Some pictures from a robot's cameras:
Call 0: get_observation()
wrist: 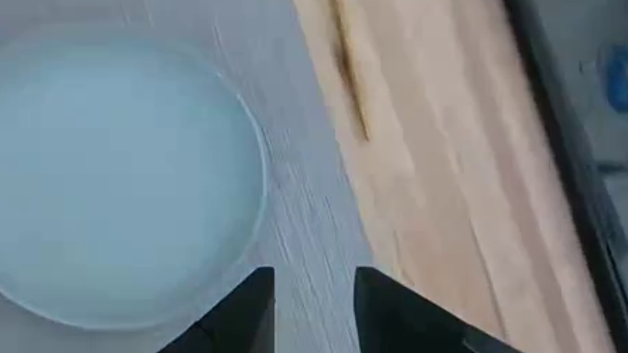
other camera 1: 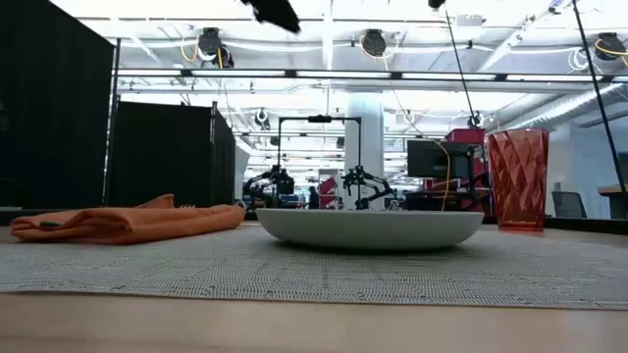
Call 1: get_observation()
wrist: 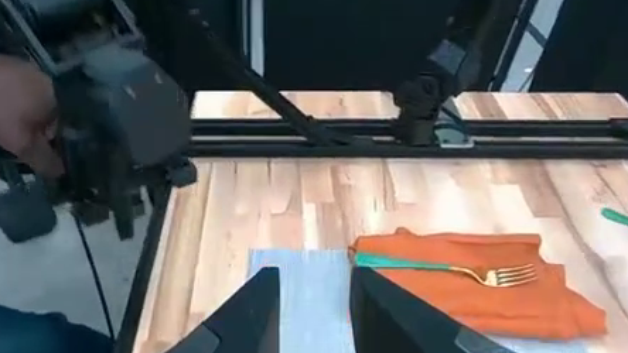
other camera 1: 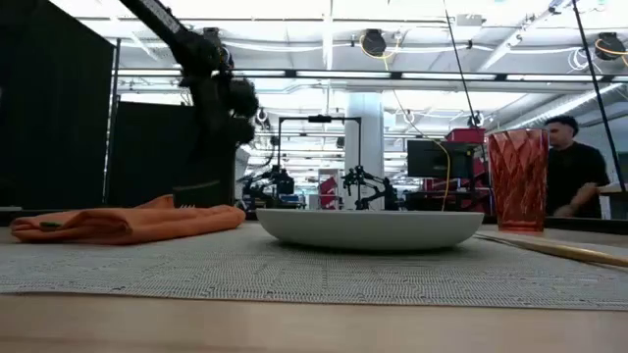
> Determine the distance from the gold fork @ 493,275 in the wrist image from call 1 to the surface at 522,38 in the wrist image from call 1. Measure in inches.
Roughly 48.9 in
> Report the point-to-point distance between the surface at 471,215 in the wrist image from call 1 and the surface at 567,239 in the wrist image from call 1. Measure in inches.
Roughly 4.7 in
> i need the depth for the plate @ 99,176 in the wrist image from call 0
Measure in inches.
Roughly 11.5 in
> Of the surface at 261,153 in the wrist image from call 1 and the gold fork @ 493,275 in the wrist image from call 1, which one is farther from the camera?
The surface at 261,153 in the wrist image from call 1
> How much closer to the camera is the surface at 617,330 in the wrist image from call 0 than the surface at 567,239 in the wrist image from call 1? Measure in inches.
3.9 in
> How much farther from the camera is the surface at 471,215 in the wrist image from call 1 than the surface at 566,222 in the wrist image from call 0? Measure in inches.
4.9 in
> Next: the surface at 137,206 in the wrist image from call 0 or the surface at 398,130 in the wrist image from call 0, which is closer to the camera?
The surface at 137,206 in the wrist image from call 0
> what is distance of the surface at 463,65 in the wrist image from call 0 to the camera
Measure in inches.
Roughly 18.8 in
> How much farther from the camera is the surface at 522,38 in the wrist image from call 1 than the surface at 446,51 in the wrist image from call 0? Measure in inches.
43.0 in
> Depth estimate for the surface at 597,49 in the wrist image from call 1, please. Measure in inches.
Roughly 61.3 in
